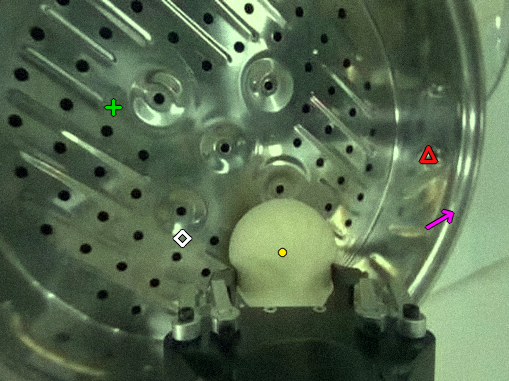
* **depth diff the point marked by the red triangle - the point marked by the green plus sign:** 1.4 inches
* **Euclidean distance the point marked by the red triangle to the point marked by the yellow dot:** 5.0 inches
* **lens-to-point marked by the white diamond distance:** 9.2 inches
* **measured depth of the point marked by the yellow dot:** 8.6 inches
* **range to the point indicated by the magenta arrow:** 8.6 inches
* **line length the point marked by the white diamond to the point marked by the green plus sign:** 3.7 inches
